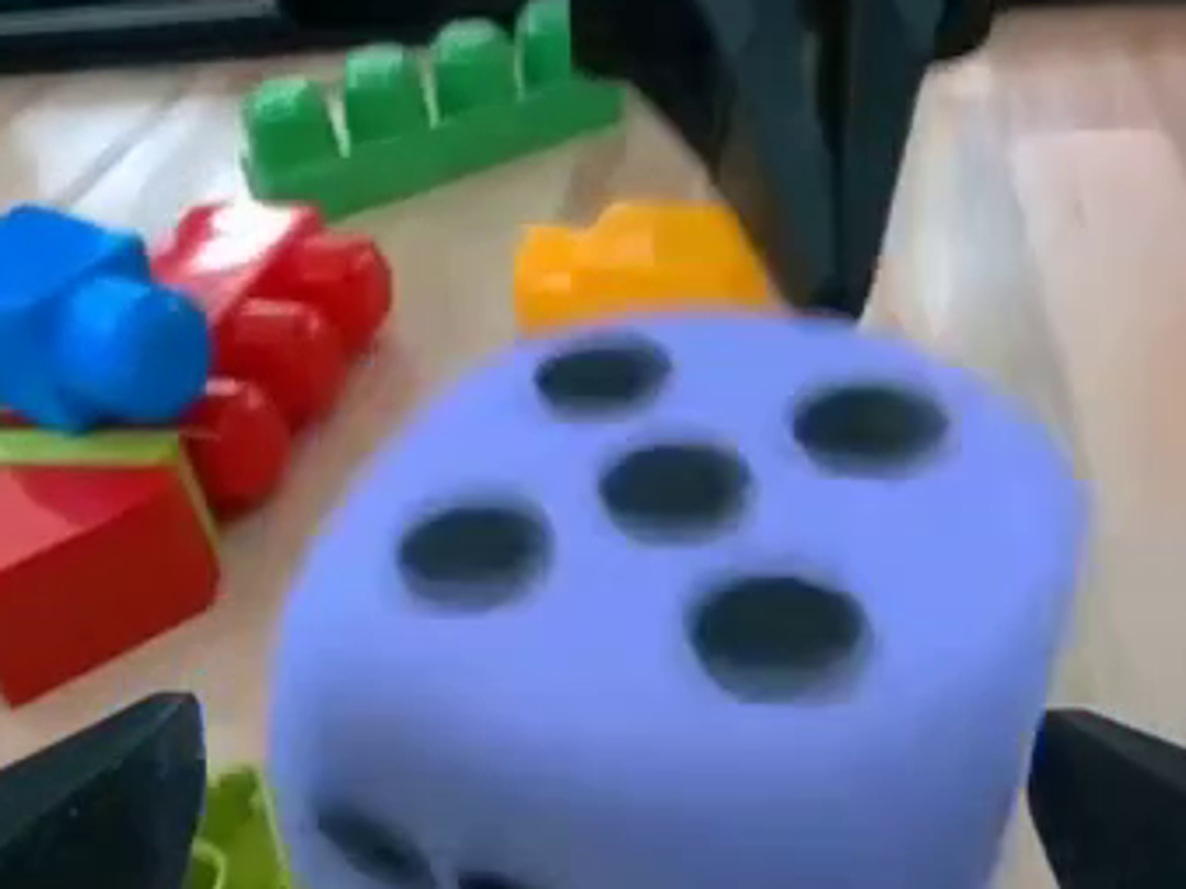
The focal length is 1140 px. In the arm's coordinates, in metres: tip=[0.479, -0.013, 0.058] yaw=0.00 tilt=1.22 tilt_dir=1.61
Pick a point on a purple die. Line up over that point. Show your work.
Purple die: at (673, 621)
Going straight down, the gripper lands at: (626, 746)
Gap right in the image ≈ 0.005 m
Gap up in the image ≈ 0.005 m
Image right, in the arm's axes = (cos(yaw), sin(yaw)) = (cos(0.00), sin(0.00)) = (1.000, 0.000)
Image up, in the arm's axes = (-sin(yaw), cos(yaw)) = (0.000, 1.000)
Move = gap right * image right + gap up * image up = 0.005 * (1.000, 0.000) + 0.005 * (0.000, 1.000) = (0.005, 0.005) m
New position = tip + move = (0.479, -0.013) + (0.005, 0.005) = (0.484, -0.008) m
Length of the move = sqrt(0.005^2 + 0.005^2) = 0.007 m
Lined up already (within 0.02 m)? 0.007 < 0.02, so yes
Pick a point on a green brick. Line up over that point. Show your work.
Green brick: at (519, 99)
Going straight down, the gripper lands at: (626, 746)
Gap right in the image ≈ -0.015 m
Gap up in the image ≈ 0.304 m
Image right, in the arm's axes = (cos(yaw), sin(yaw)) = (cos(0.00), sin(0.00)) = (1.000, 0.000)
Image up, in the arm's axes = (-sin(yaw), cos(yaw)) = (0.000, 1.000)
Move = gap right * image right + gap up * image up = -0.015 * (1.000, 0.000) + 0.304 * (0.000, 1.000) = (-0.015, 0.304) m
New position = tip + move = (0.479, -0.013) + (-0.015, 0.304) = (0.464, 0.291) m
Length of the move = sqrt((-0.015)^2 + 0.304^2) = 0.304 m
Lined up already (within 0.02 m)? 0.304 >= 0.02, so no
